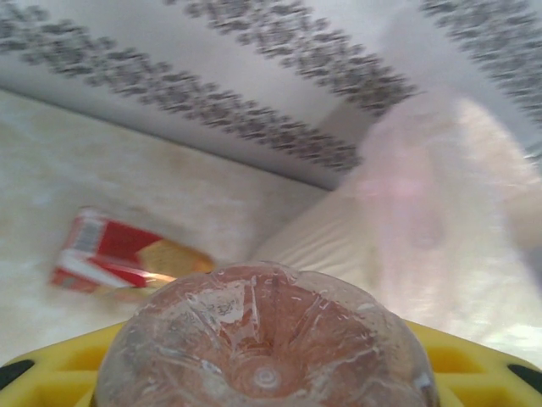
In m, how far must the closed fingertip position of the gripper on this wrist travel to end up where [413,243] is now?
0.143

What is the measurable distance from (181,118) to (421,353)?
1.411ft

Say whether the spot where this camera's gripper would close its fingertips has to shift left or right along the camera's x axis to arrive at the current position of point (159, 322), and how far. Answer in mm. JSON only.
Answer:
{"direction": "left", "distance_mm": 22}

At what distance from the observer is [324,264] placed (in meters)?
0.300

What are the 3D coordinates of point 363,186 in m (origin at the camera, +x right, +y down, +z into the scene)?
(0.074, -0.015, 0.251)

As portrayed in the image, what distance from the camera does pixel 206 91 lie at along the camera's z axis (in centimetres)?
41.2

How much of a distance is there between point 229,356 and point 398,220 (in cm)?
17.9

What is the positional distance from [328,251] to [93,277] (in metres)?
0.202

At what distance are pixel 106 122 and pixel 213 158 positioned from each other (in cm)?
15.0

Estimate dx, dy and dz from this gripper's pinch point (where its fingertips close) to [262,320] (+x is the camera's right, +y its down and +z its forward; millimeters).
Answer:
(-1, -11, -26)

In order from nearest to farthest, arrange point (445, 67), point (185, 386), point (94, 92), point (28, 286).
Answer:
point (185, 386), point (28, 286), point (94, 92), point (445, 67)

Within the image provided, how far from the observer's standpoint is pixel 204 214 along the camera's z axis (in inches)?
17.35

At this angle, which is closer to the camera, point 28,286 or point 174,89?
point 28,286

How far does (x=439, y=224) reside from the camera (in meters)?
0.195

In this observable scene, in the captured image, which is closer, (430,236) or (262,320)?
(262,320)

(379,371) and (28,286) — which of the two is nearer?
(379,371)

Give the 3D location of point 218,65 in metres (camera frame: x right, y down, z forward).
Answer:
(-0.054, -0.161, 0.380)

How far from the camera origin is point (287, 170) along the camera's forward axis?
58.1 centimetres

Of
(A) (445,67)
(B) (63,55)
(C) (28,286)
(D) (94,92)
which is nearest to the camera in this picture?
(C) (28,286)

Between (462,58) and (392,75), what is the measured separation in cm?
8.9

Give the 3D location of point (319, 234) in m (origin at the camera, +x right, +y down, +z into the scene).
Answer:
(0.052, 0.027, 0.320)

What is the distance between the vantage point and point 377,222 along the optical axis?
0.228 metres

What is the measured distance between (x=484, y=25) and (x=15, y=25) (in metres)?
0.493

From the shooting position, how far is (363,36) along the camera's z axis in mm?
372

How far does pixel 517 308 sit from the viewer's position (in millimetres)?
174

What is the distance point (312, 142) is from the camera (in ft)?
1.750

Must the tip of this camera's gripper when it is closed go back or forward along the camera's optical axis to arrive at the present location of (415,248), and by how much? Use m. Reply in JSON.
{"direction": "forward", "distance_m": 0.109}
